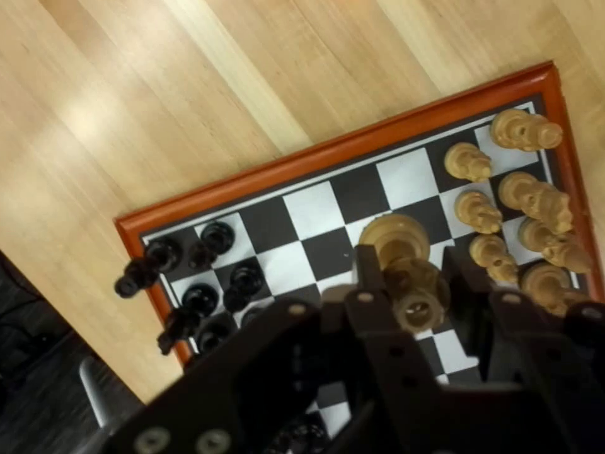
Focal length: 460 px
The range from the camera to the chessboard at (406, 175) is 0.361 m.
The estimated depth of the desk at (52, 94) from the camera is 0.397 m.
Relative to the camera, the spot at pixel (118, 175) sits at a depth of 0.407 m.
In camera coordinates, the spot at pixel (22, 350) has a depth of 1.561 m.
